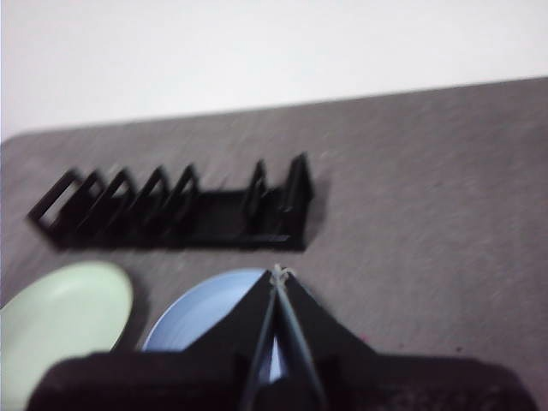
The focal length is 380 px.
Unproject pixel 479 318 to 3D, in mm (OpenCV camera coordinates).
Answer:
(199, 114, 389)

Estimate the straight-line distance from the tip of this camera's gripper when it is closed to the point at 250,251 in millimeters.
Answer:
397

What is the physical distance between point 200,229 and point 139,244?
9.1 centimetres

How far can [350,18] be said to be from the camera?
0.681 m

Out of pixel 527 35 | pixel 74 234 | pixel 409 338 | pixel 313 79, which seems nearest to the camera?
pixel 409 338

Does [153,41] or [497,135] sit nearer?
[497,135]

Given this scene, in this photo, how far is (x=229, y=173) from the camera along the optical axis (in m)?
0.673

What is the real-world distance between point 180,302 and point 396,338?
0.246 m

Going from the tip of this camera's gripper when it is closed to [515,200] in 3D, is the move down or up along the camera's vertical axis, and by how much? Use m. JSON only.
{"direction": "up", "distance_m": 0.030}

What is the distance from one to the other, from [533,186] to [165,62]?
69.9cm

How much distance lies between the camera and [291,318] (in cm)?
9.6

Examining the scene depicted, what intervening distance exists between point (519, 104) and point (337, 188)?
1.108ft

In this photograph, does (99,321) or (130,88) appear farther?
(130,88)

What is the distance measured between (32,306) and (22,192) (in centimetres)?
35.7

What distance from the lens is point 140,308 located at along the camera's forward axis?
494mm

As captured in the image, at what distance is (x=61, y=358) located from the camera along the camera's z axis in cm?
45.9

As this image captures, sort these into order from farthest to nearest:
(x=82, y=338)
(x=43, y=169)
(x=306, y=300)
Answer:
(x=43, y=169), (x=82, y=338), (x=306, y=300)

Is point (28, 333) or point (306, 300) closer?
point (306, 300)

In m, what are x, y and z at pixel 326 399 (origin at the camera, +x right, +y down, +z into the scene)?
(0.008, 0.034, 0.068)

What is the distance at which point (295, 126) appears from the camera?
0.744 m

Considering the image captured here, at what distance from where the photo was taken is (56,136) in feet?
3.113

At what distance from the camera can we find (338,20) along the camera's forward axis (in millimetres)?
687

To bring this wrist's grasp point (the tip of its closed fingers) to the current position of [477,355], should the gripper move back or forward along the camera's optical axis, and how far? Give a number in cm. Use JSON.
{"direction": "forward", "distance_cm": 22.9}

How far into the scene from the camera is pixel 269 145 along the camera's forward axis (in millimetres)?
711

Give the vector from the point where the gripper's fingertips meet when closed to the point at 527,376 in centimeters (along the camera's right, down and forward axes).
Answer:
(21.8, 12.7, 20.7)

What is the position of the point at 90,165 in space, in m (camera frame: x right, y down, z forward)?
(-0.392, -0.079, 0.799)

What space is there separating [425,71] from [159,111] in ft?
1.900
